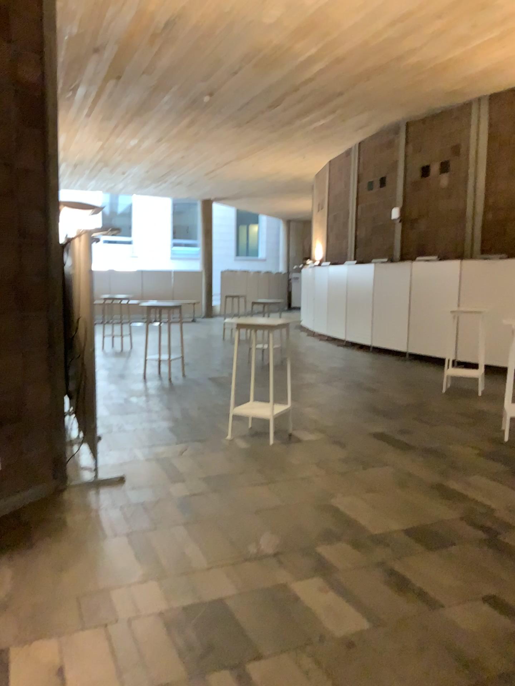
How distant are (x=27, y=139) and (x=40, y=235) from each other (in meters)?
0.64

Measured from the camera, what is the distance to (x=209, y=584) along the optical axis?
2916mm

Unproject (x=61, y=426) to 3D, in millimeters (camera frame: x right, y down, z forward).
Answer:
(-1484, 691, 4340)

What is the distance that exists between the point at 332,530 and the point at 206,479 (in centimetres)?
123

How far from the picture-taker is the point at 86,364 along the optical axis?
4.52 metres

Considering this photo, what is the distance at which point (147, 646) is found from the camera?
2.43m

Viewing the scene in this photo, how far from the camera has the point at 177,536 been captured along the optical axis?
11.3 ft

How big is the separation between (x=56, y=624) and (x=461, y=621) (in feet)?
6.06

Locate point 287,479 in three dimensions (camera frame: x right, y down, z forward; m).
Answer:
(0.24, 1.12, 4.43)

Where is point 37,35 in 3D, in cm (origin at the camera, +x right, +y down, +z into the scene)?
(-147, -201, 381)

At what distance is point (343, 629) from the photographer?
2.55m

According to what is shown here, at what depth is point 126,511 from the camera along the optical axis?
380 centimetres

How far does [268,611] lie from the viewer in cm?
268

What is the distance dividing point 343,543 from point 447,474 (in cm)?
158

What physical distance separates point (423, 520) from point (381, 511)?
0.93 feet

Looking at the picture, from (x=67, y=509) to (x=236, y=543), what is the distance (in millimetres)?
1253

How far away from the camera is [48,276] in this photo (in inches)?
161

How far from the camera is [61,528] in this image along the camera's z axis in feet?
11.6
